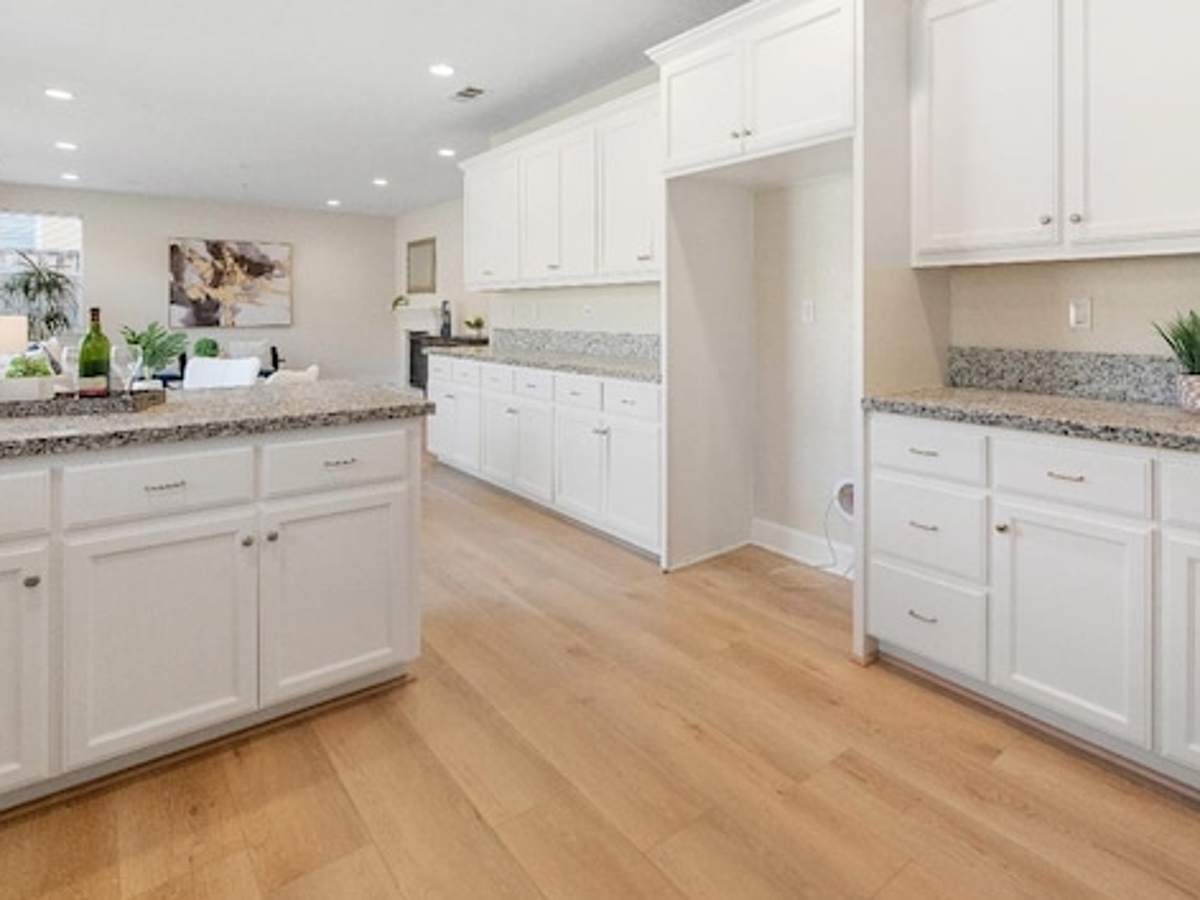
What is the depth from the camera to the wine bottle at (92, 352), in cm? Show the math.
Opposite edges: (95, 307), (94, 396)
Real size across the line of sight ≈ 25.1 cm
Size in pixels = √((95 − 94)² + (396 − 307)²) = 89 px
Focal length ≈ 760 px
Distance = focal length × real size / size in pixels = 760 × 25.1 / 89 = 214.3 cm
